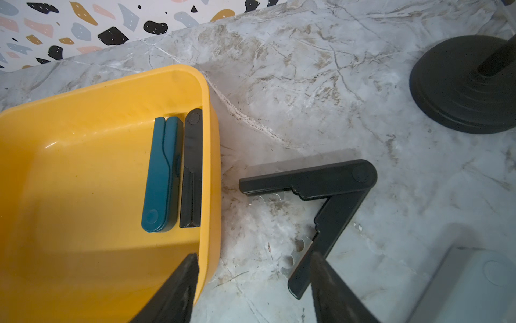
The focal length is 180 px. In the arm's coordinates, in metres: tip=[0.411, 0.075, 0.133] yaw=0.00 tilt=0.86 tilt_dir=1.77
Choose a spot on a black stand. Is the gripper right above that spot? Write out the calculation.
Black stand: pixel (463, 76)
Going straight down, the gripper lands at: (277, 250)
Offset right in the picture ≈ 0.210 m
Offset up in the picture ≈ 0.166 m
Picture right, in the arm's axes = (cos(yaw), sin(yaw)) = (cos(0.00), sin(0.00)) = (1.000, 0.000)
Picture up, in the arm's axes = (-sin(yaw), cos(yaw)) = (0.000, 1.000)
Move = offset right × picture right + offset up × picture up = 0.210 × (1.000, 0.000) + 0.166 × (0.000, 1.000) = (0.210, 0.166) m
Goal = tip + move = (0.411, 0.075) + (0.210, 0.166) = (0.621, 0.241) m
Length of the move = √(0.210² + 0.166²) = 0.268 m
Lined up (within 0.02 m)? 0.268 ≥ 0.02, so no
